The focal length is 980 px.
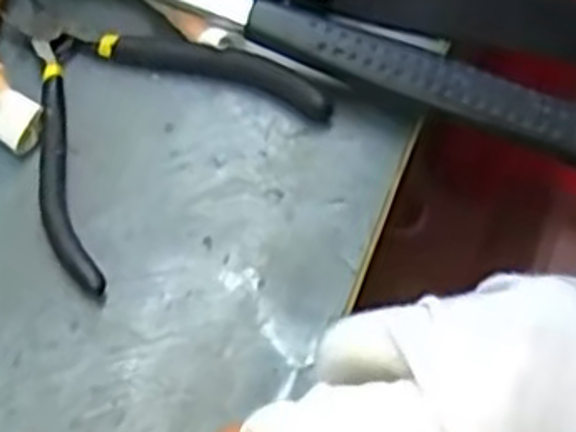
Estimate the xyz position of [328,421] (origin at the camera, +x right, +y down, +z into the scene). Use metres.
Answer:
(0.008, 0.042, 0.202)

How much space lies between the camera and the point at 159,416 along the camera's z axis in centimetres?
28.0

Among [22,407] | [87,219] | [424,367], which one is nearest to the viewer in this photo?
[424,367]

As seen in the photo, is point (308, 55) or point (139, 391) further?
point (308, 55)

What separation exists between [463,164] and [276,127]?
2.484 feet

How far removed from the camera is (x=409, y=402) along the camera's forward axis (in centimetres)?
19.5

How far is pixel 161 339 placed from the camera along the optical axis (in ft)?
0.959

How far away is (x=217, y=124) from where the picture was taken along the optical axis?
333mm

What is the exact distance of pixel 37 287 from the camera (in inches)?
11.72

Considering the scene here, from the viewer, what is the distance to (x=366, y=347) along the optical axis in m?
0.217

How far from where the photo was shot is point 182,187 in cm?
31.9

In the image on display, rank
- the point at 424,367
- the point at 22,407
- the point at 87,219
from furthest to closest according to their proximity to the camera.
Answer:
1. the point at 87,219
2. the point at 22,407
3. the point at 424,367

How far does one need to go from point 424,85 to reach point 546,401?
0.532 feet

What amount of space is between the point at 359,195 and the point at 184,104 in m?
0.069

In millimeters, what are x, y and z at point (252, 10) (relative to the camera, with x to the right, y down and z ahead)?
(-12, -69, 329)

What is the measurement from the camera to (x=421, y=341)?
0.672 ft

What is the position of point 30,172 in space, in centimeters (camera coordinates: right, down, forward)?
(-8.5, -1.4, 31.7)

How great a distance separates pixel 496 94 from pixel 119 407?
0.158 metres

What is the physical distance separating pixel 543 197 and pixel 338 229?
2.710 feet

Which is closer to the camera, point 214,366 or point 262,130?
point 214,366

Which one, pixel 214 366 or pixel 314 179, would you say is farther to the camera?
pixel 314 179

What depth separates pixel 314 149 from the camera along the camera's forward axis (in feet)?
1.086

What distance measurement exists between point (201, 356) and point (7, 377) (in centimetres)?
5.7
